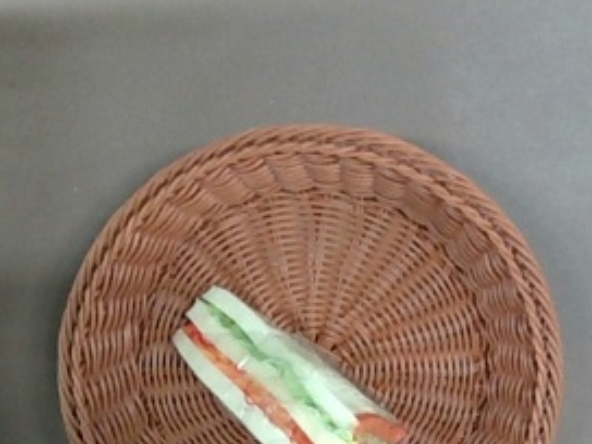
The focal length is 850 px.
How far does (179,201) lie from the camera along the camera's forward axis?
1.614 feet

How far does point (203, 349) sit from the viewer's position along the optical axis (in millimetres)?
491

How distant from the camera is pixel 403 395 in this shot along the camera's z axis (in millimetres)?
518

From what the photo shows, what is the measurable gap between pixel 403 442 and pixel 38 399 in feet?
0.785

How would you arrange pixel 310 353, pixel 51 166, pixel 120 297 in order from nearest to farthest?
1. pixel 310 353
2. pixel 120 297
3. pixel 51 166

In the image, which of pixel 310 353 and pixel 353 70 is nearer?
pixel 310 353

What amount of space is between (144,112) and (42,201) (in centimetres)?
8.6

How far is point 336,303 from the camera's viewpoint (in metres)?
0.515

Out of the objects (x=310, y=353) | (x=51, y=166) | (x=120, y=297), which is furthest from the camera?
(x=51, y=166)

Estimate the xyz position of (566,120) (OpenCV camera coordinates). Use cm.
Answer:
(16.7, -6.1, 52.2)

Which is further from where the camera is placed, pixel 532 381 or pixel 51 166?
pixel 51 166

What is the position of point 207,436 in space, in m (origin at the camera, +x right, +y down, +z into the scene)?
(-0.056, 0.137, 0.529)

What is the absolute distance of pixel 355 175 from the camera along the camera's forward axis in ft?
1.619

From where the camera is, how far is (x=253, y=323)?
0.482 m

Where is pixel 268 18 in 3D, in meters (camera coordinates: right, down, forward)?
(-0.016, -0.121, 0.528)

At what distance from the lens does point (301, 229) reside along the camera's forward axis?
51.8cm

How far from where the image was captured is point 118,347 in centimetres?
51.9

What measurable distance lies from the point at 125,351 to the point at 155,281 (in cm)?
4.7

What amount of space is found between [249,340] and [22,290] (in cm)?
16.5

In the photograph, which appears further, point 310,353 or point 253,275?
point 253,275

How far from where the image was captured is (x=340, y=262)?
1.692ft

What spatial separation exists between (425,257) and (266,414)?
144 mm

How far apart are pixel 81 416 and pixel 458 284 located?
0.239m
